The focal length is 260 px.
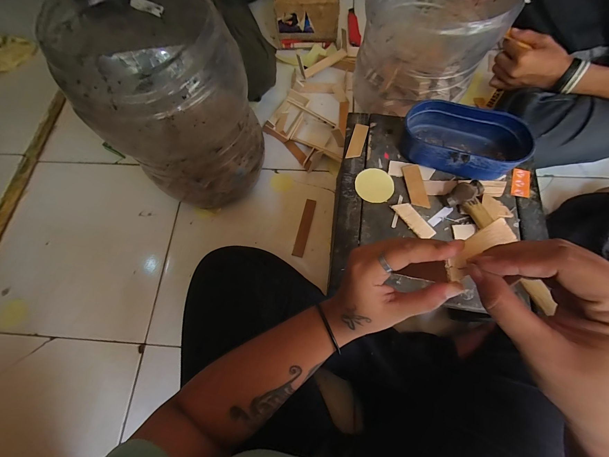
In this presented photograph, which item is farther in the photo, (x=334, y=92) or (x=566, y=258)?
(x=334, y=92)

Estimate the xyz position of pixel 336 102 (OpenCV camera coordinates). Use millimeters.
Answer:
(85, -331, 673)

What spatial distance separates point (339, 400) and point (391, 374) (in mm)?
121

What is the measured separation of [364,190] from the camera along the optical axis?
36.4 centimetres

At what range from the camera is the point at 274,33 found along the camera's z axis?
76.7 cm

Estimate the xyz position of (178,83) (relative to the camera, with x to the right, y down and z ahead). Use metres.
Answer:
(-0.150, -0.173, 0.306)

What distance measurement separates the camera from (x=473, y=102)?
671mm

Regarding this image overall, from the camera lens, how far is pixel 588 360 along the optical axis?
0.13 metres

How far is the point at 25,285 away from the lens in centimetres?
52.7

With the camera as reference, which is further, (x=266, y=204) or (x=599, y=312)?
(x=266, y=204)

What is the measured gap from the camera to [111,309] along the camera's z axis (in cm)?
54.5

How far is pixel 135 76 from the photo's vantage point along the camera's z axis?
285mm

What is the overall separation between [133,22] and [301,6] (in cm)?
40.5

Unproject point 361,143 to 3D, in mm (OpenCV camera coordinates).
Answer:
(87, -129, 391)

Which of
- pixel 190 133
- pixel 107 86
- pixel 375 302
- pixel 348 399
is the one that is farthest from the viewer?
pixel 348 399

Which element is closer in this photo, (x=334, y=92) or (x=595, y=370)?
(x=595, y=370)

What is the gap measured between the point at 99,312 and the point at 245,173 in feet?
1.42

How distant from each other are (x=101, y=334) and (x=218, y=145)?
0.49 m

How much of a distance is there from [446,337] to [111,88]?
599 millimetres

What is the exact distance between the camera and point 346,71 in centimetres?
69.2

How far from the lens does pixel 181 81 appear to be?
1.007ft

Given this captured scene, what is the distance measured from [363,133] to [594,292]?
32.7 centimetres

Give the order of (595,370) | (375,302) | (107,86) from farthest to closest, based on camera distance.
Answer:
(107,86), (375,302), (595,370)
